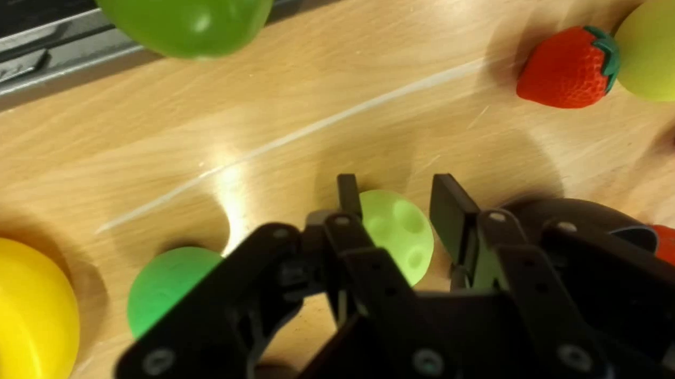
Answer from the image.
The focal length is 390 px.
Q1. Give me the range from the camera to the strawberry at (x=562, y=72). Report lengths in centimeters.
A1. about 19.9 cm

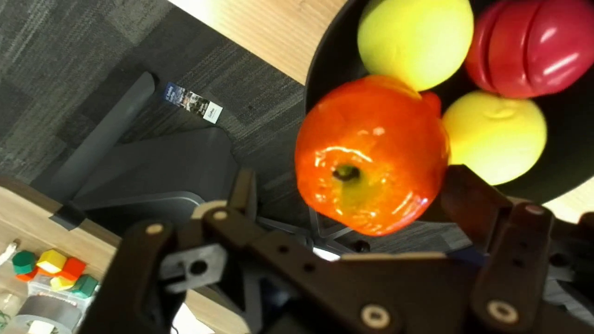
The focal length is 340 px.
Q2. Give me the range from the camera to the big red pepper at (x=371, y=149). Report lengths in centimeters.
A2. about 14.0 cm

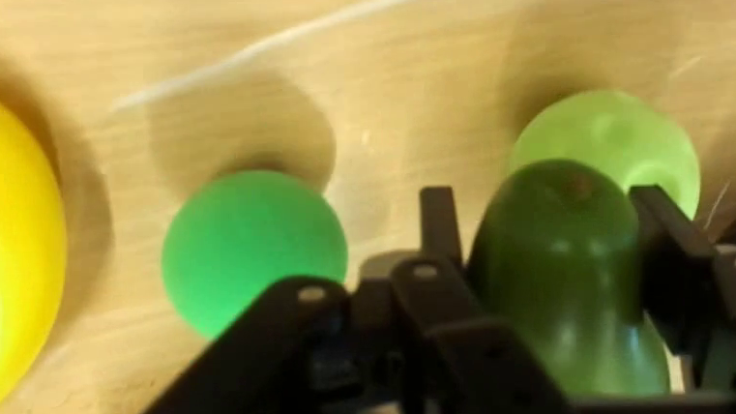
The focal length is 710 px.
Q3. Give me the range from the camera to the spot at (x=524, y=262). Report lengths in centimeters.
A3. about 13.8 cm

